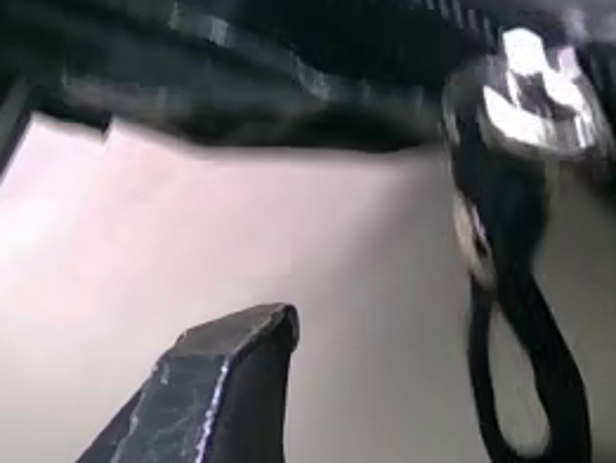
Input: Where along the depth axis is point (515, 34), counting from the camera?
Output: 3.6 in
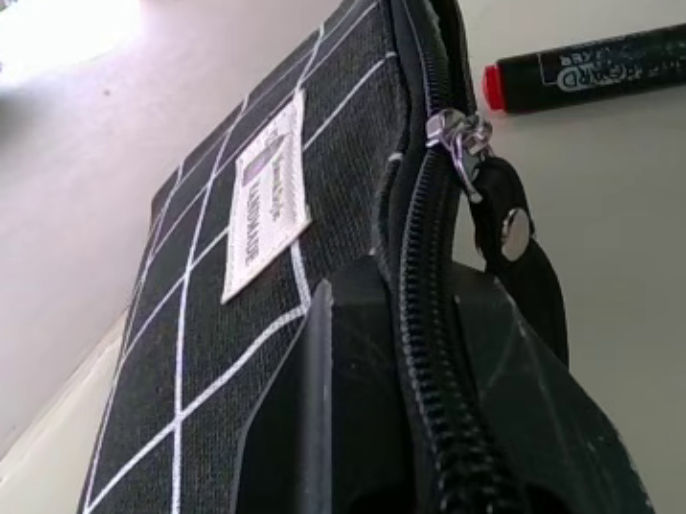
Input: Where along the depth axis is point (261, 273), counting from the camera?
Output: 5.8 in
